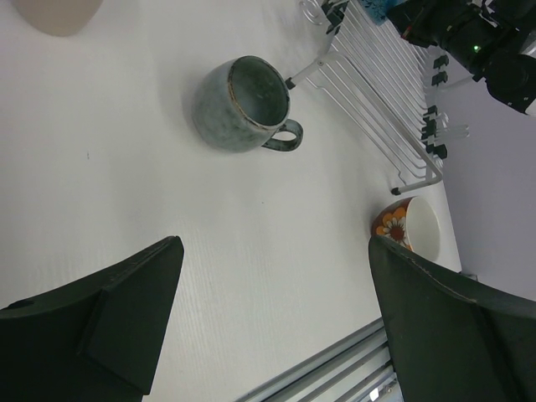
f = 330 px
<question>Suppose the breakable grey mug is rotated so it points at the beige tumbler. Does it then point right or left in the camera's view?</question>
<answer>Left.</answer>
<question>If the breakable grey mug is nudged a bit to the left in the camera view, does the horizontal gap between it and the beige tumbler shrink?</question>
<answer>Yes.</answer>
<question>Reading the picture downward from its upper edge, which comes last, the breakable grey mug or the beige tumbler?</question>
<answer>The breakable grey mug.</answer>
